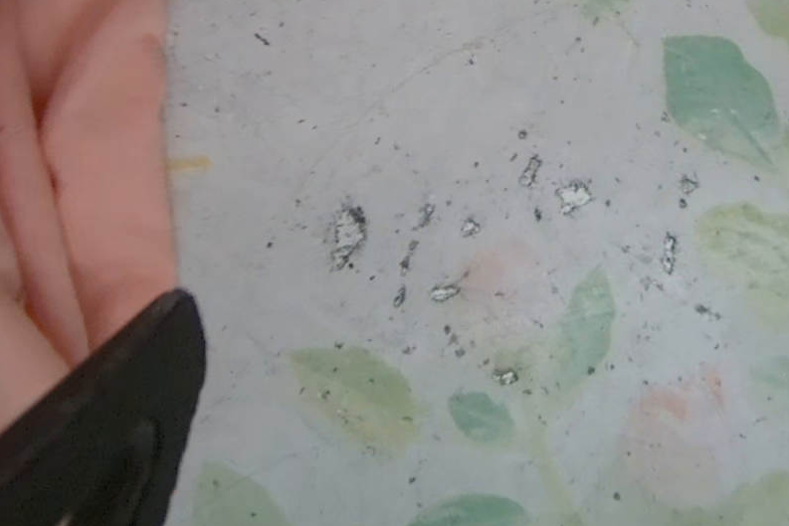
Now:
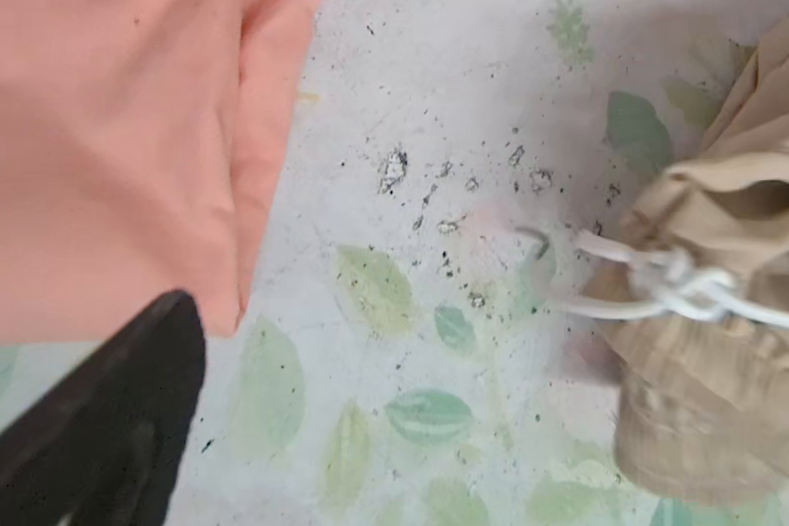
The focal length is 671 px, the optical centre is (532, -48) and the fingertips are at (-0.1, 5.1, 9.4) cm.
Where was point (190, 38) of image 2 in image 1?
out of view
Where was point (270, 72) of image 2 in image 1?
[102, 160]
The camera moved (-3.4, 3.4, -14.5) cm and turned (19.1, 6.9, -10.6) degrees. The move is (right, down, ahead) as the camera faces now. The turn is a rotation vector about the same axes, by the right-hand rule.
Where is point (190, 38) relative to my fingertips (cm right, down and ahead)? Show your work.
In image 1: out of view, so can't triangulate
Depth ≈ 26.8 cm
Right of the camera ≈ -13.6 cm
Down from the camera ≈ 3.2 cm
Offset = (right, down, depth) − fingertips = (-13.6, 3.2, 26.8) − (-0.1, 5.1, 9.4) = (-13.5, -1.9, 17.4) cm
If I closed now, would that point be between the fingertips? no
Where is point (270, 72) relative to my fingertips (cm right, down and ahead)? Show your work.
In image 1: (102, 160)
Lens distortion: small
Corrected for the turn = (102, 160) rotated by (-19.1, -6.9, 10.6) degrees = (-177, 360)
Disparity in x = -177 − 270 = -447 px
Pixels from centre = -177 − 532 = -709 px
Depth = (focal length × move right − pixels from centre × move ahead) ÷ disparity = (671 × (-3.4) − (-709) × (-14.5)) ÷ (-447) = (-2281.4 − 10280.5) ÷ (-447) = -12561.9 ÷ (-447) = 28.1 cm
Right of the camera ≈ -11.0 cm
Down from the camera ≈ 4.7 cm
Offset = (right, down, depth) − fingertips = (-11.0, 4.7, 28.1) − (-0.1, 5.1, 9.4) = (-10.9, -0.4, 18.7) cm
If I closed now, would that point be between the fingertips? no
